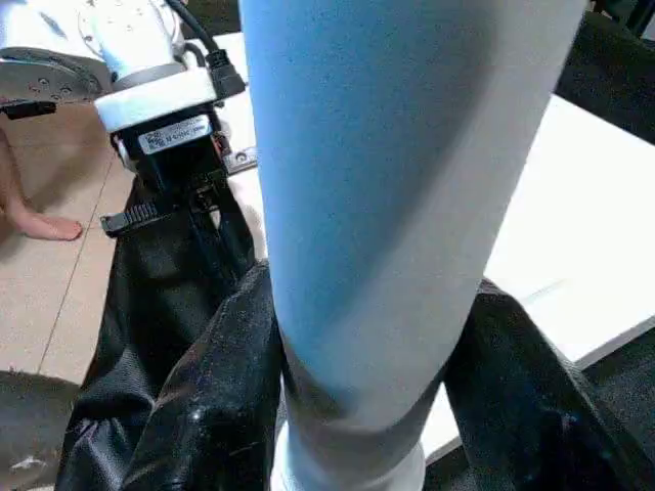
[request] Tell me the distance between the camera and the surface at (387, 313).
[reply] 6.6 cm
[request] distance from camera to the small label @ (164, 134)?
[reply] 20.9 cm
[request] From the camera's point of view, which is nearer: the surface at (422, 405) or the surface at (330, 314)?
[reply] the surface at (330, 314)
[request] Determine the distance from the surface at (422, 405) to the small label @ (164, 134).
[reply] 18.5 cm
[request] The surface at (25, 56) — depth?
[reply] 23.9 cm
